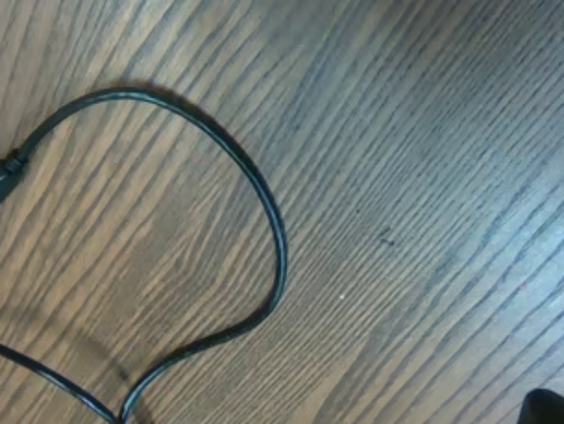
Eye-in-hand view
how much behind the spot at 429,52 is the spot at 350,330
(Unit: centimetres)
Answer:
6 cm
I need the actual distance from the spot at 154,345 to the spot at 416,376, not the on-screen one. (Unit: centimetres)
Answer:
13 cm
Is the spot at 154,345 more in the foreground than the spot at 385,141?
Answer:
no
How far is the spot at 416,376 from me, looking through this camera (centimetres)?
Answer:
29 cm
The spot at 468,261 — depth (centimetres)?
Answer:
26 cm
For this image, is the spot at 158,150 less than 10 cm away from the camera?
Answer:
no
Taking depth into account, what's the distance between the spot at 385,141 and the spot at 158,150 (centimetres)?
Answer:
9 cm
